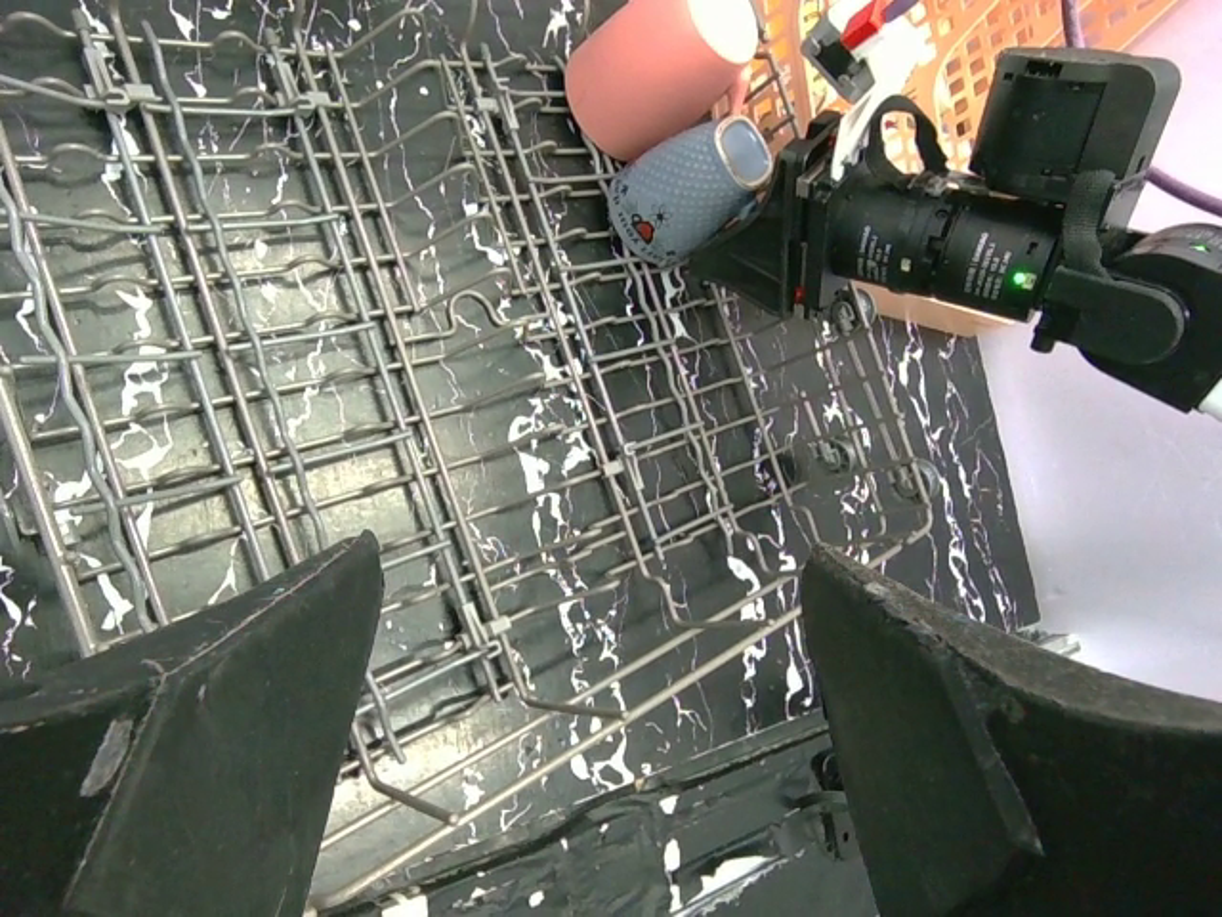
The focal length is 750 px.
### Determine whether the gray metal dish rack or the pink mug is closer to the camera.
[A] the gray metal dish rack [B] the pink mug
A

